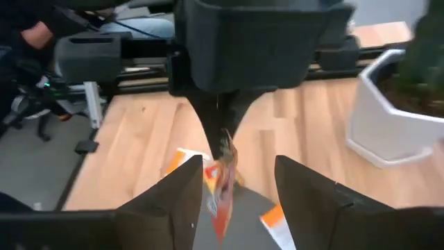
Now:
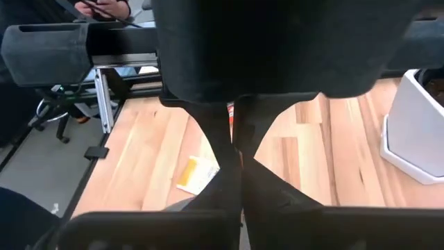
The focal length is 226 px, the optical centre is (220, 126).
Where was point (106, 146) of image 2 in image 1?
[96, 140]
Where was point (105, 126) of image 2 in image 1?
[94, 121]
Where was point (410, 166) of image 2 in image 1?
[368, 153]
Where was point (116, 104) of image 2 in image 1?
[104, 100]
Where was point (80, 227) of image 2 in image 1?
on the gripper
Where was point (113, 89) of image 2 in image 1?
[101, 85]
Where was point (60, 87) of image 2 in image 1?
[47, 84]
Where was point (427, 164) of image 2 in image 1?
[380, 151]
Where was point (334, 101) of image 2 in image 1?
[308, 97]
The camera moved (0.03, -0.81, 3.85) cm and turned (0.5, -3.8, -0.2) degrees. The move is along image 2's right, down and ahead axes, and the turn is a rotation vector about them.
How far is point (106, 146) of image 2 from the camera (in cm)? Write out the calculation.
In image 1: (96, 140)
Lens distortion: small
Corrected for the turn = (96, 140) rotated by (-0.5, 3.8, 0.2) degrees = (115, 141)
Parallax in x = 115 - 106 = 9 px, too small to triangulate
Depth ≈ 52.1 cm
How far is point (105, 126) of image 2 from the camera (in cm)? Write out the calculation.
In image 1: (94, 121)
Lens distortion: small
Corrected for the turn = (94, 121) rotated by (-0.5, 3.8, 0.2) degrees = (113, 123)
Parallax in x = 113 - 105 = 8 px, too small to triangulate
Depth ≈ 54.7 cm
